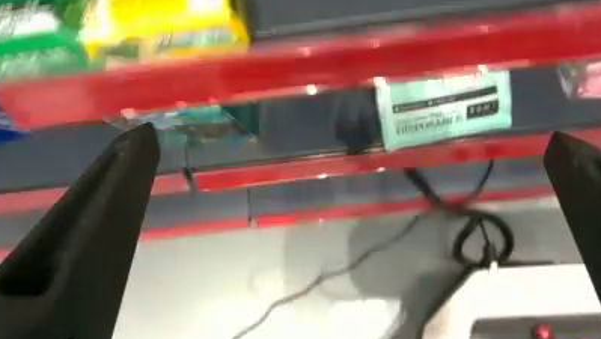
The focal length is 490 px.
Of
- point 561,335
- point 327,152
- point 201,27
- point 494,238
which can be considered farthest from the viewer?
point 494,238

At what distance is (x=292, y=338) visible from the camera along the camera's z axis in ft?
3.879

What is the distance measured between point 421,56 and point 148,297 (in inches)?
42.80

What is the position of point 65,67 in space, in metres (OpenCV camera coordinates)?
(-0.140, -0.061, 0.303)

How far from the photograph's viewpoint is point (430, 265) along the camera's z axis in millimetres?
1146

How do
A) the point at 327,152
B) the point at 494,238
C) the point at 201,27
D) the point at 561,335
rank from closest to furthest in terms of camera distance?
the point at 201,27
the point at 327,152
the point at 561,335
the point at 494,238

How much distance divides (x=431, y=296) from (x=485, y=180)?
1.010 ft

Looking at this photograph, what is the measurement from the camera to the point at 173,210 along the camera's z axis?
3.595 feet

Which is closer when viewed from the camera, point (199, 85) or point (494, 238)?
point (199, 85)

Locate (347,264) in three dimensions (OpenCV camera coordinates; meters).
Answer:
(0.113, 0.225, 1.168)

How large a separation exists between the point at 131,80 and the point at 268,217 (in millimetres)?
778

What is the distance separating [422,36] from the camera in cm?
29.3

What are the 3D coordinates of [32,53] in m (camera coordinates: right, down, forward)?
(-0.151, -0.066, 0.286)

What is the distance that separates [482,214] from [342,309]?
15.52 inches

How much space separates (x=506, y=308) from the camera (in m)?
0.896

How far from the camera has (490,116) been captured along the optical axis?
2.112 feet

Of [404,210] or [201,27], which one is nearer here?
[201,27]

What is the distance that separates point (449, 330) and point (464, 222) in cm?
31.6

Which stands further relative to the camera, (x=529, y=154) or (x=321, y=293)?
(x=321, y=293)

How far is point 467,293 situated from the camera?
0.910 meters

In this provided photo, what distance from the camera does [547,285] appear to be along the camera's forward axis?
89.3 centimetres

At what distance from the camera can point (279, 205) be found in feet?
3.514

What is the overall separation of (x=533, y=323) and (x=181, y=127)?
0.725 m
